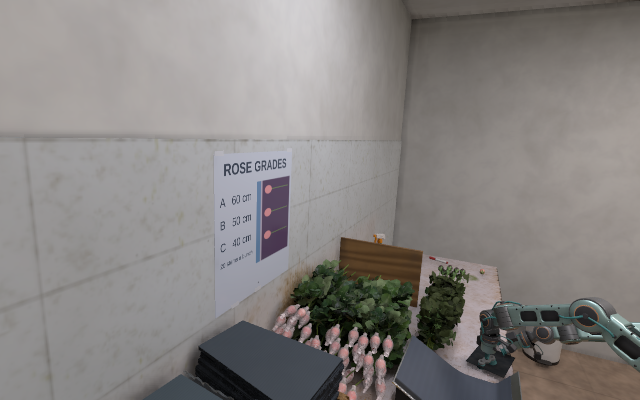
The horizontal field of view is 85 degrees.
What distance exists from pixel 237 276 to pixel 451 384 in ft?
2.684

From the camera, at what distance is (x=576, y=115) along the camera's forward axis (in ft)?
8.417

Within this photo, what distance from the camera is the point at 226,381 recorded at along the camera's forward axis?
2.752ft

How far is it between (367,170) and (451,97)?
1.228 meters

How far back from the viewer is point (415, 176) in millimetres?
3103

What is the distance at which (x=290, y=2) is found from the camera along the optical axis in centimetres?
116.0

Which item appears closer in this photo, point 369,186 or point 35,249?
point 35,249

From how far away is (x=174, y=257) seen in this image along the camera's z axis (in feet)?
2.678

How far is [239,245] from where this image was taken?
1.046 m

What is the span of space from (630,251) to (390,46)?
2.302 m

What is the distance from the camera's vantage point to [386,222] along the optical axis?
293.0 cm

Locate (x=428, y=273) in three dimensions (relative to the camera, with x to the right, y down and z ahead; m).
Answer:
(0.695, 0.471, 2.232)

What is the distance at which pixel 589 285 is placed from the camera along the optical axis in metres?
2.695

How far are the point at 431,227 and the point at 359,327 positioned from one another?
6.868ft

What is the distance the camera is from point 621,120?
2.465 metres

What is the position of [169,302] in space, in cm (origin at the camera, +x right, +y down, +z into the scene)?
(-35.3, 24.1, 81.9)

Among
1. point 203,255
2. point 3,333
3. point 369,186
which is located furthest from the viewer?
point 369,186

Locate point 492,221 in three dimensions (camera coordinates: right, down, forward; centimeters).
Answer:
(143.7, 17.9, 290.4)

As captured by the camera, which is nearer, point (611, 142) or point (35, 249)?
point (35, 249)

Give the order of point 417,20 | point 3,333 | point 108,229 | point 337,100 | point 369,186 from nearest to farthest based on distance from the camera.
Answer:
point 3,333 → point 108,229 → point 337,100 → point 369,186 → point 417,20

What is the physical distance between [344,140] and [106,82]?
1.250 meters

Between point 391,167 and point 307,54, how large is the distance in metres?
1.687

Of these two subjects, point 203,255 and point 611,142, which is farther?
point 611,142
